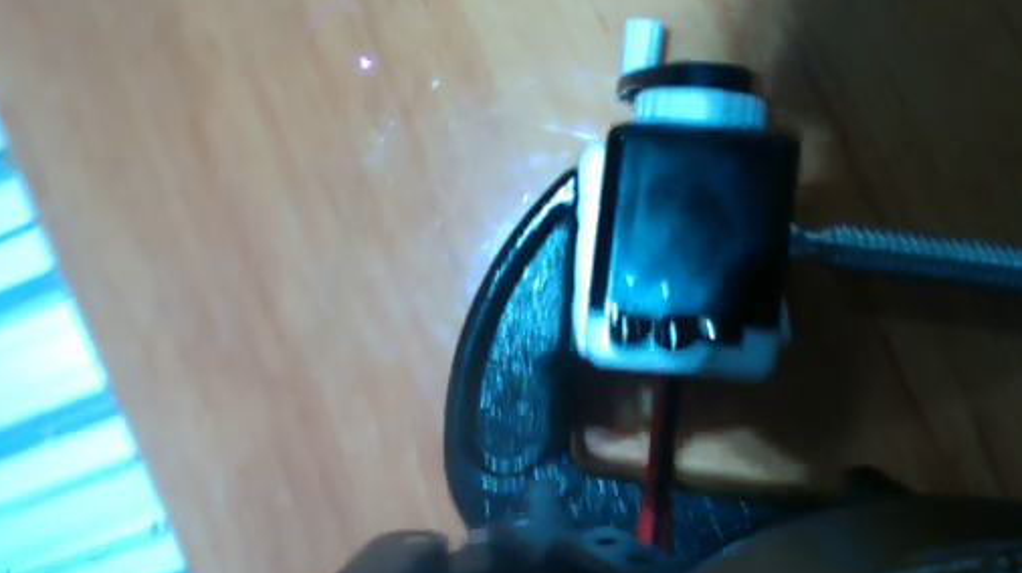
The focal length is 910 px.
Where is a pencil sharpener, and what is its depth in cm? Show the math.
Location: (687, 176)
Edges: (677, 375), (693, 62)
Apparent size = √((693 − 677)² + (375 − 62)²) = 313 px
Physical size ≈ 7.4 cm
Distance = focal length × physical size ÷ apparent size = 910 × 7.4 ÷ 313 = 21.5 cm
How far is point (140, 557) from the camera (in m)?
0.324
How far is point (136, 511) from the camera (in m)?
0.322
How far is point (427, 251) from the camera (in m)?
0.300
